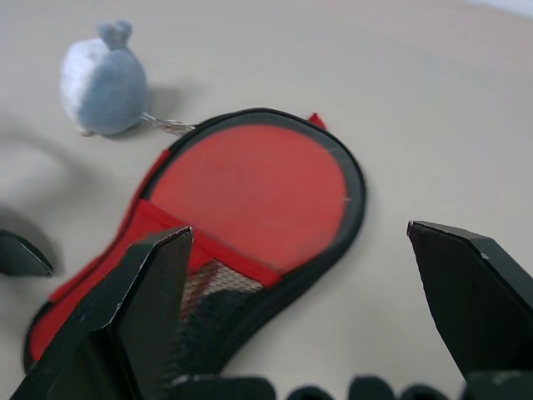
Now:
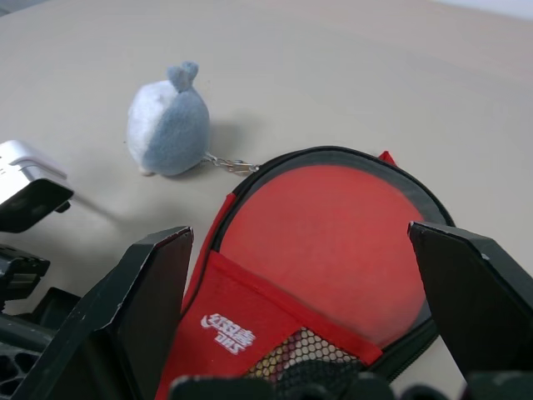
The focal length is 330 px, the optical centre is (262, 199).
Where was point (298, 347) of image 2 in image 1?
[213, 280]
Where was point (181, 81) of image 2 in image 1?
[113, 39]
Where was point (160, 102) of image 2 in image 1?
[91, 59]
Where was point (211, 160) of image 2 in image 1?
[149, 120]
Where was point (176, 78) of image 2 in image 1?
[107, 36]
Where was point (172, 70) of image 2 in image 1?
[103, 28]
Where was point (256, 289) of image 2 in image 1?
hidden
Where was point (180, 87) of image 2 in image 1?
[112, 44]
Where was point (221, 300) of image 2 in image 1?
hidden
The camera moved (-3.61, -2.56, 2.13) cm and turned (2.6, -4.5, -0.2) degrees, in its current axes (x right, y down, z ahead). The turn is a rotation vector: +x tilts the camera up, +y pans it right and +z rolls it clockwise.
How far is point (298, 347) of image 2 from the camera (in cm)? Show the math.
Same point in image 1: (213, 280)
Lens distortion: small
With the camera's turn undone = (213, 280) rotated by (-2.6, 4.5, 0.2) degrees = (238, 295)
Shift in x = 238 − 298 = -60 px
Pixels from centre = 238 − 262 = -24 px
Depth = (focal length × move right − pixels from centre × move ahead) ÷ shift = (330 × (-3.61) − (-24) × 2.13) ÷ (-60) = (-1191.3 − (-51.12)) ÷ (-60) = -1140.18 ÷ (-60) = 19.0 cm
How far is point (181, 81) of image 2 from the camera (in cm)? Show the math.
Same point in image 1: (113, 39)
Lens distortion: small
With the camera's turn undone = (113, 39) rotated by (-2.6, 4.5, 0.2) degrees = (146, 61)
Shift in x = 146 − 181 = -35 px
Pixels from centre = 146 − 262 = -116 px
Depth = (focal length × move right − pixels from centre × move ahead) ÷ shift = (330 × (-3.61) − (-116) × 2.13) ÷ (-35) = (-1191.3 − (-247.08)) ÷ (-35) = -944.22 ÷ (-35) = 27.0 cm
